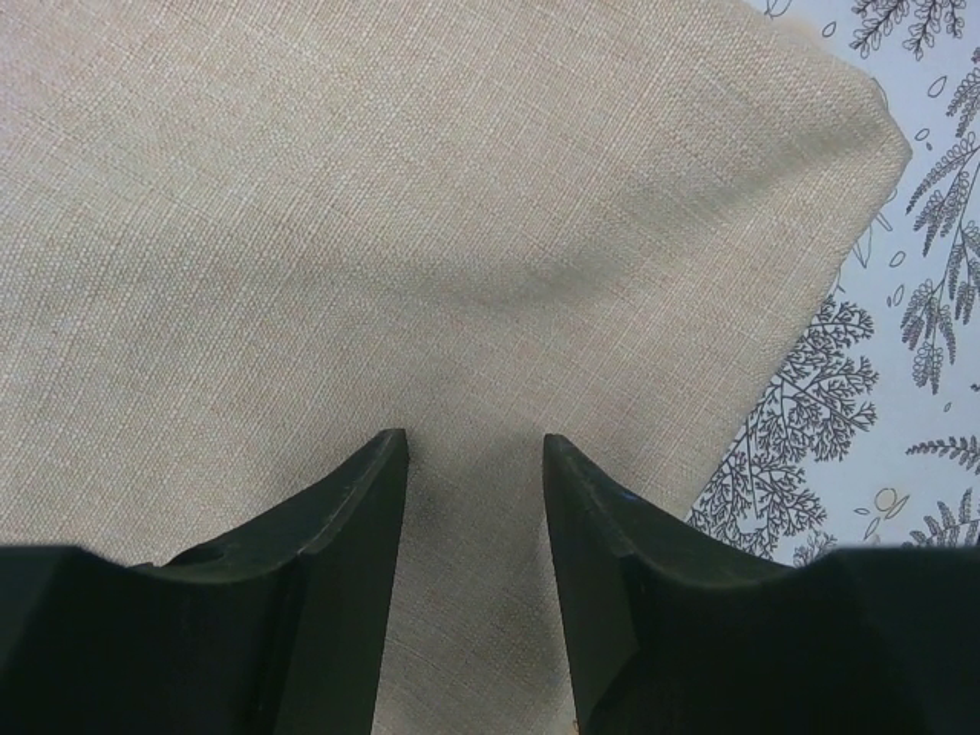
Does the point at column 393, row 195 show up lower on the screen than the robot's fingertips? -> No.
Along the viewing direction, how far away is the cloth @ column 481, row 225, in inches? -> About 5.6 inches from the camera.
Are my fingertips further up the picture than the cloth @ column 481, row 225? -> No.
